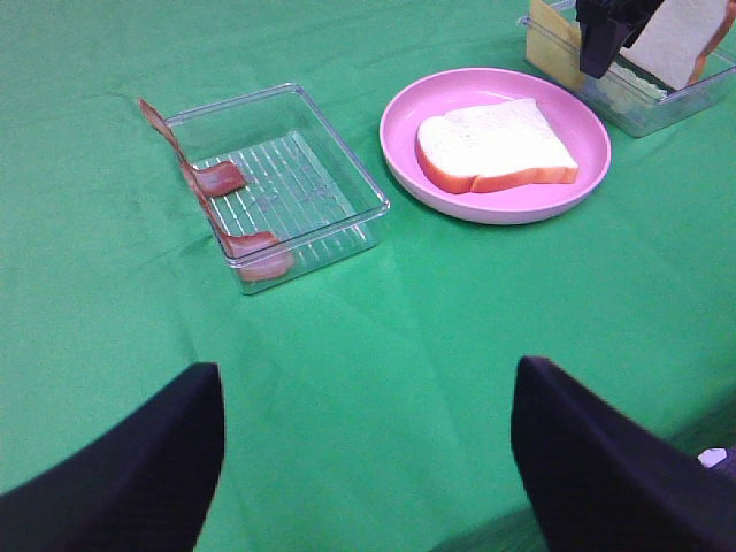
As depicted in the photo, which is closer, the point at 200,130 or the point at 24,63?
the point at 200,130

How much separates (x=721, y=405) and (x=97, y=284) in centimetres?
46.8

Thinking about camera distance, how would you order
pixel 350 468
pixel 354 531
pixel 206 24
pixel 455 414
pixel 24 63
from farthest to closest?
pixel 206 24
pixel 24 63
pixel 455 414
pixel 350 468
pixel 354 531

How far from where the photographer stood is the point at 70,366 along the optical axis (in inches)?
15.78

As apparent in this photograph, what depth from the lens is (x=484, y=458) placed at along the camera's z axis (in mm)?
362

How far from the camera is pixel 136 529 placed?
0.254ft

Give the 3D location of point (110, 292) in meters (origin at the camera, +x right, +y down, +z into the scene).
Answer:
(-0.198, 0.032, 0.443)

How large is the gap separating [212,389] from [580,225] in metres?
0.44

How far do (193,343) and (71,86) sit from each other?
37.8 centimetres

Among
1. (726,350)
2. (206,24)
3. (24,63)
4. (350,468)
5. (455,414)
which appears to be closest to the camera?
(350,468)

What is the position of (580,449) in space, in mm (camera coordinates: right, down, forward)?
(33, 31, 89)

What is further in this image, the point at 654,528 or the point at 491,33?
the point at 491,33

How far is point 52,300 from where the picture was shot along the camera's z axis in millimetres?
437

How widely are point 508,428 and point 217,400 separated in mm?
300

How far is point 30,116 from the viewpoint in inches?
23.14

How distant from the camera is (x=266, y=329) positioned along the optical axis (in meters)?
0.42

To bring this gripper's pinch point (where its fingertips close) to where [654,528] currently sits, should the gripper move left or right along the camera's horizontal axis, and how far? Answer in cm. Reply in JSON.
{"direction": "right", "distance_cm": 3.4}

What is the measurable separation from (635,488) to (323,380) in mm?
335

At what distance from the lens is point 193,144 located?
0.54m

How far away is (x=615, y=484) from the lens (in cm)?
7.8

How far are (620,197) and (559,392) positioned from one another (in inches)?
18.44

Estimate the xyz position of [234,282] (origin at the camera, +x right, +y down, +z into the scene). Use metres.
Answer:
(-0.105, 0.025, 0.450)

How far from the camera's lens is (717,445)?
43.2 centimetres

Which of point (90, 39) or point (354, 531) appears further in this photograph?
point (90, 39)

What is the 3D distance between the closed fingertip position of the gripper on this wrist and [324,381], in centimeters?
28.2

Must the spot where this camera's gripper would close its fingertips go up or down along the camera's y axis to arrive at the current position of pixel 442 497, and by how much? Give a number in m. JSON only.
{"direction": "down", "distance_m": 0.118}

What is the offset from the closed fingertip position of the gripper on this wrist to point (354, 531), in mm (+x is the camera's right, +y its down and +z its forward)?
(-6, 132, 212)
